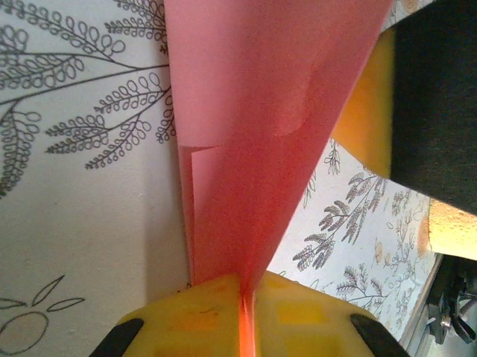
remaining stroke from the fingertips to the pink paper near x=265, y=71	2.1 cm.
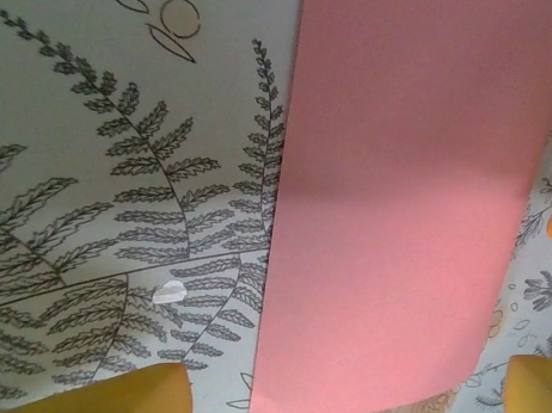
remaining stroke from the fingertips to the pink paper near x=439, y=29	6.3 cm.
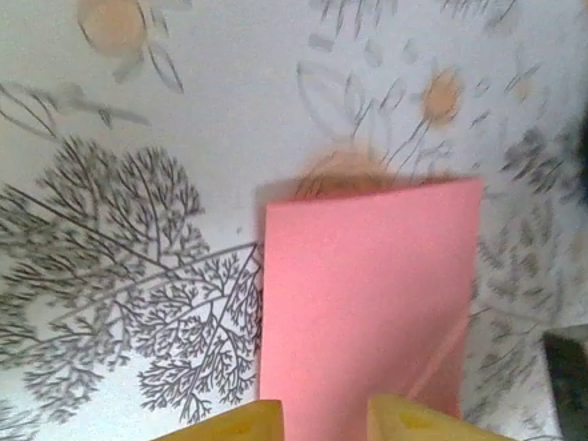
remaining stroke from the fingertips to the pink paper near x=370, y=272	7.2 cm.
